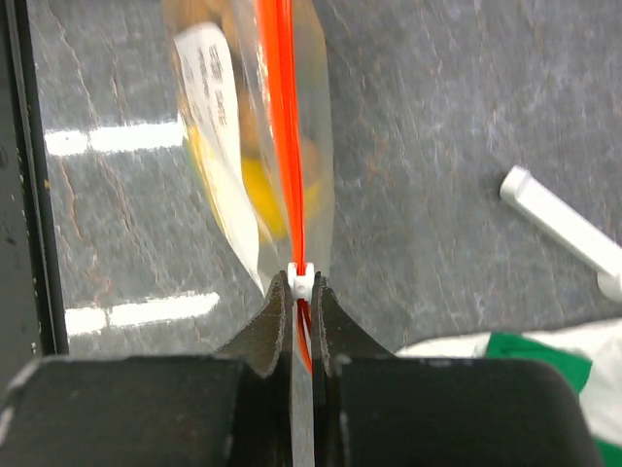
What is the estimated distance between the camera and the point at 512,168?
373 mm

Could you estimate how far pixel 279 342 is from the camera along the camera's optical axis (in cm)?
8.6

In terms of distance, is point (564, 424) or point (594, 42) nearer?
point (564, 424)

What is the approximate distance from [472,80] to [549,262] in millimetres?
210

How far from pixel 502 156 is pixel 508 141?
0.055 ft

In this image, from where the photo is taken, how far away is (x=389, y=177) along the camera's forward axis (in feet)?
1.242

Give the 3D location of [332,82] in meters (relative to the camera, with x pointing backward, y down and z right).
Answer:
(-0.368, -0.148, 0.023)

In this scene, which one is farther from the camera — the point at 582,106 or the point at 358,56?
the point at 582,106

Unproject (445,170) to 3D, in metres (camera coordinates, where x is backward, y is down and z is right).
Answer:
(-0.387, -0.065, 0.139)

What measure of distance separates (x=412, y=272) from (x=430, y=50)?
225 mm

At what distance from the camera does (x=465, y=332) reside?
0.395 metres

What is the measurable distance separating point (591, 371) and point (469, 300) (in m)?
0.151

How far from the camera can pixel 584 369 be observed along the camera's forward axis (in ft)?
1.243

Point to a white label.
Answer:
(209,88)

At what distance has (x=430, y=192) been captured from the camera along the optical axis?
1.264ft

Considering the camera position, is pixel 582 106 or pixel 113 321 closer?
pixel 113 321

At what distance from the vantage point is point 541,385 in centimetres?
3.3

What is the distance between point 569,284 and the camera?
410mm
